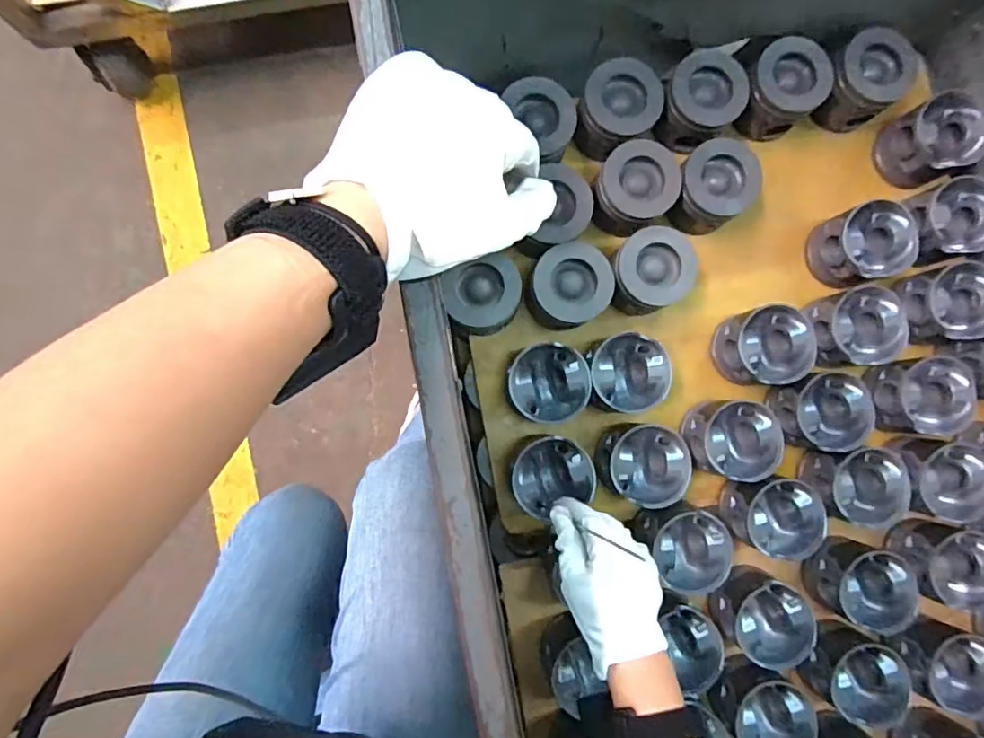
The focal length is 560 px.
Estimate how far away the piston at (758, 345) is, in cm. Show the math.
Edge pixels: (711, 345), (817, 345)
Actual size ≈ 12.5 cm
Apparent size = 817 - 711 = 106 px
Distance from the camera = focal length · actual size / apparent size = 560 · 12.5 / 106 = 66.0 cm
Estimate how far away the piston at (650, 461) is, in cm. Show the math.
Edge pixels: (596, 460), (692, 460)
Actual size ≈ 11.1 cm
Apparent size = 692 - 596 = 96 px
Distance from the camera = focal length · actual size / apparent size = 560 · 11.1 / 96 = 64.8 cm
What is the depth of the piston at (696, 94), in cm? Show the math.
Edge pixels: (736, 60), (658, 139)
Actual size ≈ 13.2 cm
Apparent size = √((736 - 658)² + (139 - 60)²) = 111 px
Distance from the camera = focal length · actual size / apparent size = 560 · 13.2 / 111 = 66.6 cm
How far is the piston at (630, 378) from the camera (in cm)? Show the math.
Edge pixels: (590, 373), (672, 373)
Actual size ≈ 9.7 cm
Apparent size = 672 - 590 = 82 px
Distance from the camera = focal length · actual size / apparent size = 560 · 9.7 / 82 = 66.2 cm
